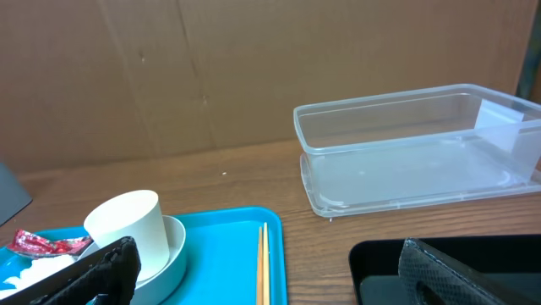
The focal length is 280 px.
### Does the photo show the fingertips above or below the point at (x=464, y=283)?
above

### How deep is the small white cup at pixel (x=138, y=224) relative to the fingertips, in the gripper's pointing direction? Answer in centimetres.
14.8

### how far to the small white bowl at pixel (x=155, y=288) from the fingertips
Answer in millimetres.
231

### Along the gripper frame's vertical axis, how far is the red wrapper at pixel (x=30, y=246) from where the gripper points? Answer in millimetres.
down: 198

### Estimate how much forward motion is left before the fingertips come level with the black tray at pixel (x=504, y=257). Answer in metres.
0.121

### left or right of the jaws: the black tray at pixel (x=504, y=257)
right

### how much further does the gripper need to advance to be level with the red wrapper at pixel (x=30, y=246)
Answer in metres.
0.207

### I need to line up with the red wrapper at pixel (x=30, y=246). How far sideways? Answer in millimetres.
left: 322

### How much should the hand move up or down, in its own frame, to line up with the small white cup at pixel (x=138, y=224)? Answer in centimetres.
down: 11.1

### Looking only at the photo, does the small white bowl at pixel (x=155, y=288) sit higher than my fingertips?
no

